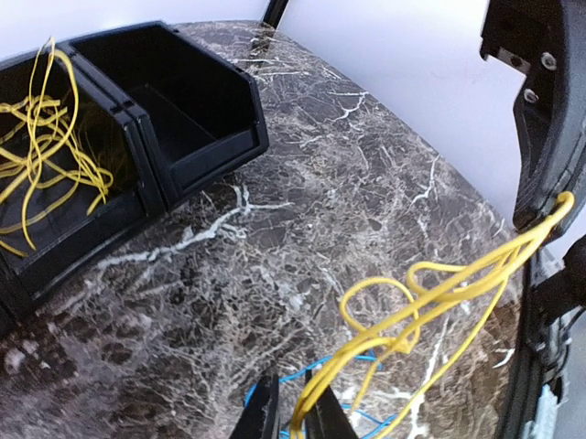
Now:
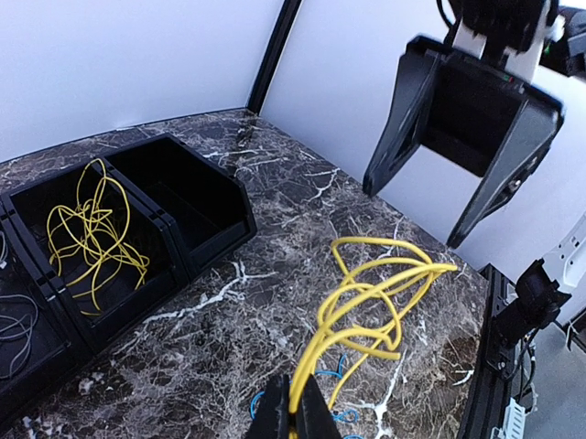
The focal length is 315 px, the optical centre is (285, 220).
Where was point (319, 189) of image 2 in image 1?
[345, 110]
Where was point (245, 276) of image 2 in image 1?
[249, 206]
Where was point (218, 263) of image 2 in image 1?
[213, 186]
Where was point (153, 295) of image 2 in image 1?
[108, 227]
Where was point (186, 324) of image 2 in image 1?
[159, 271]
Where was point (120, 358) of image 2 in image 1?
[62, 321]
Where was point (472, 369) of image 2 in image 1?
[512, 348]
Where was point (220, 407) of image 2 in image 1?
[201, 399]
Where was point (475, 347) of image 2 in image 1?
[515, 321]
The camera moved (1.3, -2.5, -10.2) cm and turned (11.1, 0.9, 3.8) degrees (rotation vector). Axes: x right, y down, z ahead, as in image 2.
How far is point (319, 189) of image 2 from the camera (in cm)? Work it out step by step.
In image 1: (345, 110)
Lens distortion: too large to triangulate
Estimated depth ≈ 57.9 cm
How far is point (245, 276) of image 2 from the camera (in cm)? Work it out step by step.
In image 1: (249, 206)
Lens distortion: small
Corrected for the turn = (249, 206) rotated by (-11.1, -0.9, -3.8) degrees = (245, 270)
Disparity in y = 270 − 276 = -6 px, too small to triangulate
Estimated depth ≈ 36.8 cm
